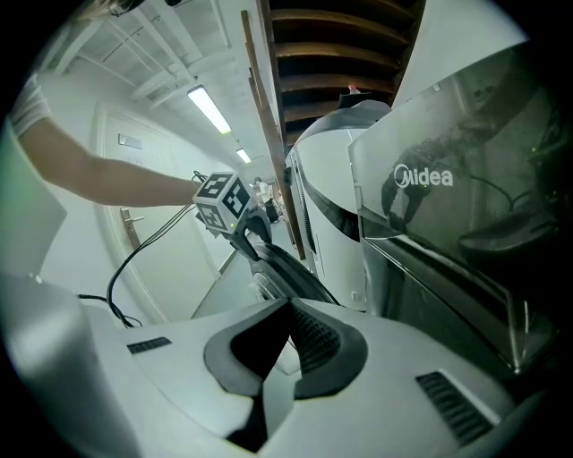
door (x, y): (287, 267)
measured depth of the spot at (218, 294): 1.50m
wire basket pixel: wire basket not visible
